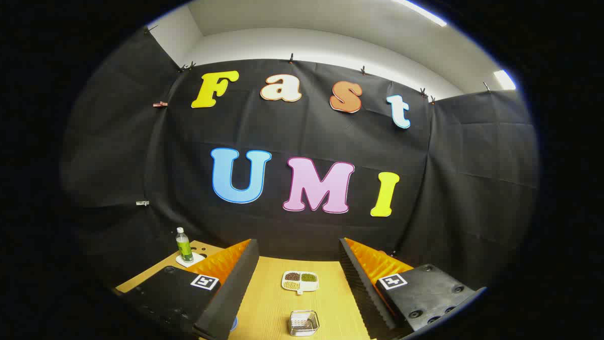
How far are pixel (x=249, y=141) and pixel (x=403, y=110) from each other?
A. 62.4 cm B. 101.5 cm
B.
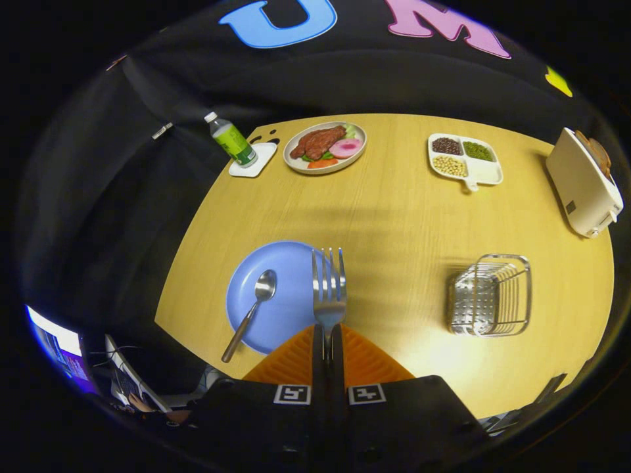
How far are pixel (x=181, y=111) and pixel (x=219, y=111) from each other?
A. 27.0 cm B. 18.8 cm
B.
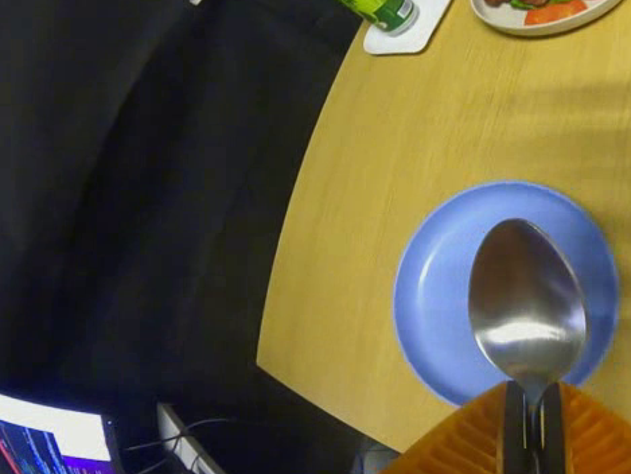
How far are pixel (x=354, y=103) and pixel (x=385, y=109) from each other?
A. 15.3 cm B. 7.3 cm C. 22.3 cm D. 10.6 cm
B.
